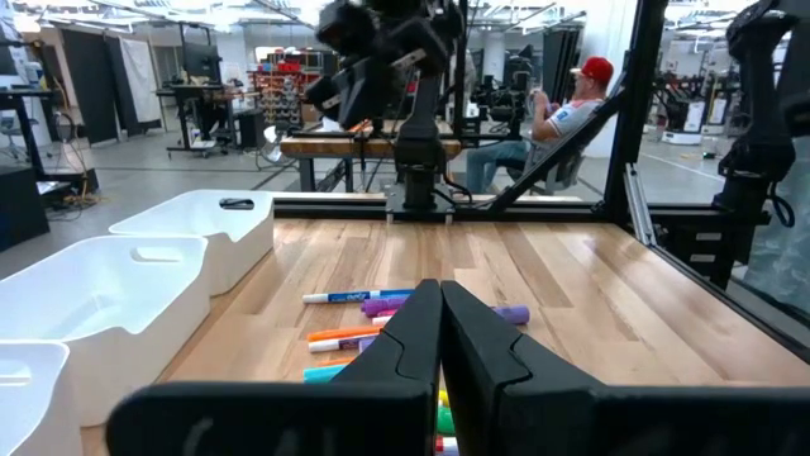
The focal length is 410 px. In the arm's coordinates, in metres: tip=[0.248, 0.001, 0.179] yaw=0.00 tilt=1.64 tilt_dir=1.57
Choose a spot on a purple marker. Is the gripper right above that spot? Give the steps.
Purple marker: pixel (372, 305)
Going straight down, the gripper lands: below the image
Gap right in the image: about -0.049 m
Gap up in the image: about 0.314 m
Image right, in the arm's axes = (cos(yaw), sin(yaw)) = (cos(0.00), sin(0.00)) = (1.000, 0.000)
Image up, in the arm's axes = (-sin(yaw), cos(yaw)) = (0.000, 1.000)
Move = gap right * image right + gap up * image up = -0.049 * (1.000, 0.000) + 0.314 * (0.000, 1.000) = (-0.049, 0.314) m
Target = tip + move = (0.248, 0.001) + (-0.049, 0.314) = (0.199, 0.315) m
Distance to move = sqrt((-0.049)^2 + 0.314^2) = 0.318 m
Lined up (within 0.02 m)? 0.318 >= 0.02, so no
